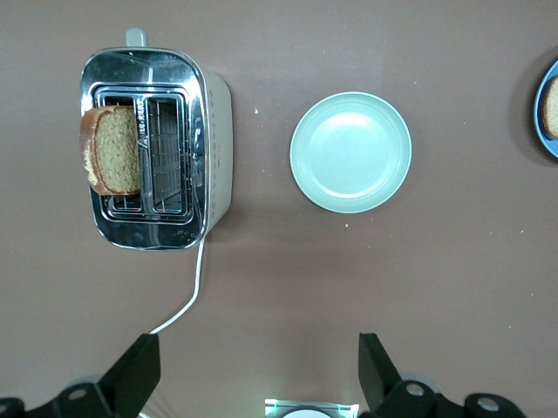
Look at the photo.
**Question:** Comparing the bread slice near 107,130 with the round pale mint-green plate near 351,139, which is smaller in real life?
**Answer:** the bread slice

**Question:** In the photo, is the bread slice further right or further left than the round pale mint-green plate near 351,139?
**Answer:** left

**Question:** camera-relative depth of the bread slice versus the round pale mint-green plate near 351,139: closer or farther?
**Answer:** closer

**Question:** Horizontal direction for moving the round pale mint-green plate near 351,139 to the toaster? (left/right)
**Answer:** left

